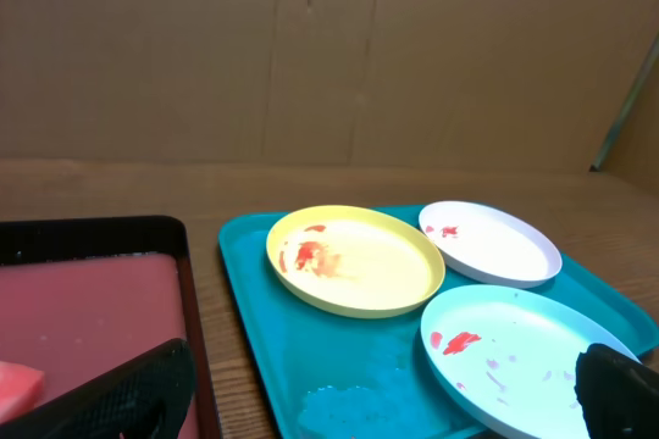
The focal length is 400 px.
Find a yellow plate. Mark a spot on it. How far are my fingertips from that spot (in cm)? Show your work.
Where the fingertips would meet: at (383, 361), depth ~ 9.5 cm
Yellow plate: at (359, 264), depth ~ 42.1 cm
Forward = object depth - fingertip depth = 42.1 - 9.5 = 32.6 cm
Right of the fingertips ~ -2.8 cm
Down from the fingertips ~ 1.2 cm
Straight-line distance = sqrt(forward**2 + right**2 + down**2) = sqrt(32.6**2 + (-2.8)**2 + 1.2**2) = 32.7 cm
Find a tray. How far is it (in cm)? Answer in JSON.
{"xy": [352, 384], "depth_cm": 29.2}
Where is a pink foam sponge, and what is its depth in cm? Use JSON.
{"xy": [17, 378], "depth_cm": 21.5}
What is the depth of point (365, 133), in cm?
66.9
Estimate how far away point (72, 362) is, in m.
0.257
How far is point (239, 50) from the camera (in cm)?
52.6
